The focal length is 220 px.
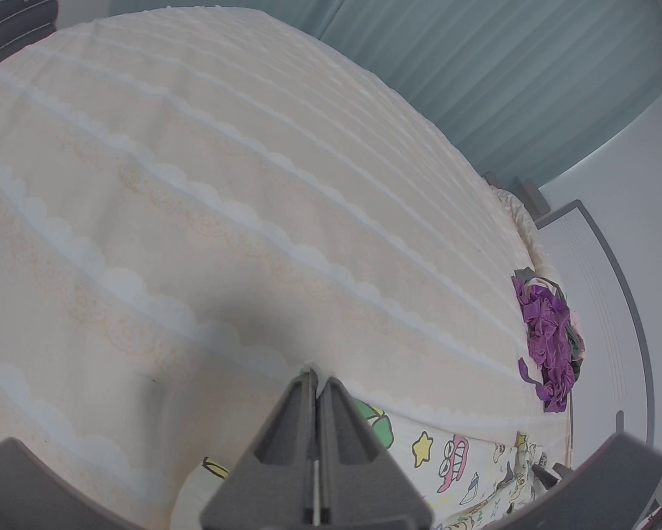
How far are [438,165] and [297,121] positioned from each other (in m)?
0.421

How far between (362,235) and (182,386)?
17.7 cm

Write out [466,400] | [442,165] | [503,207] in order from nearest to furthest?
[466,400]
[442,165]
[503,207]

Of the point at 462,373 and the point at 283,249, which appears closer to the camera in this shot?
the point at 283,249

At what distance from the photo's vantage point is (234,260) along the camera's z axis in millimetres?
124

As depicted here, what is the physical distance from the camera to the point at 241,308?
0.377ft

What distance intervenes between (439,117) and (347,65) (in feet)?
2.566

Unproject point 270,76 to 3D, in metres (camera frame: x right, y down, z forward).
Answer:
(-0.088, -0.289, 0.264)

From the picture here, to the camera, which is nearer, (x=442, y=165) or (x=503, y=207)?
(x=442, y=165)

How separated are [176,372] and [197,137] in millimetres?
173

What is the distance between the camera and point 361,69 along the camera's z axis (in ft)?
2.219

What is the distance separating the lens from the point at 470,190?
0.618 meters

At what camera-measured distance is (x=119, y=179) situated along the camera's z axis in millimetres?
98

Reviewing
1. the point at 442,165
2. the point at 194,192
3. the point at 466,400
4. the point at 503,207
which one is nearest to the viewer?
the point at 194,192

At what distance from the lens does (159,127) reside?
0.422 feet

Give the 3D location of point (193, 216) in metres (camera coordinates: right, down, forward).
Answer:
(-0.085, -0.030, 0.120)

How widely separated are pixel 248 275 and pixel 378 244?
0.129 metres

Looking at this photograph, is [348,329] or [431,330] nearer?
[348,329]

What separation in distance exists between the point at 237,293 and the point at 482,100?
5.079 feet

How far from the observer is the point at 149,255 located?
0.317ft

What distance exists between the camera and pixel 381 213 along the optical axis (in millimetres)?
238

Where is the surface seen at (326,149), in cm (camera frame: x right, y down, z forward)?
(-0.4, -13.4, 23.8)

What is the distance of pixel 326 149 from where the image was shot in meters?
0.238
